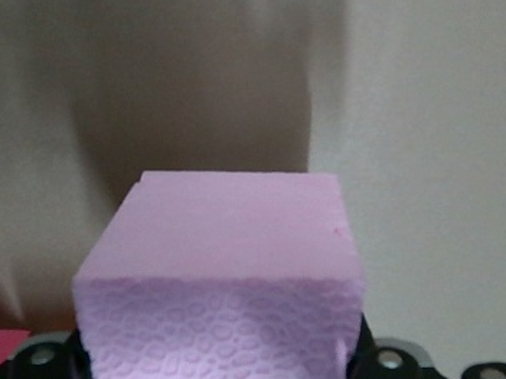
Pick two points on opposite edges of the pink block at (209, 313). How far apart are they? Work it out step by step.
True size: about 5.9 cm
Endpoints: (77, 313), (361, 313)
Apparent size = 361 - 77 = 284 px
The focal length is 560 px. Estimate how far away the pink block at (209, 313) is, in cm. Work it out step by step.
Depth = focal length * true size / apparent size = 560 * 5.9 / 284 = 11.6 cm
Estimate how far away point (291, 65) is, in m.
0.183
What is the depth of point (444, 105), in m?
0.194
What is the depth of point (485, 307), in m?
0.228
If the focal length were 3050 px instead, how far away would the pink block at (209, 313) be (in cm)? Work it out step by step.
Depth = focal length * true size / apparent size = 3050 * 5.9 / 284 = 63.4 cm
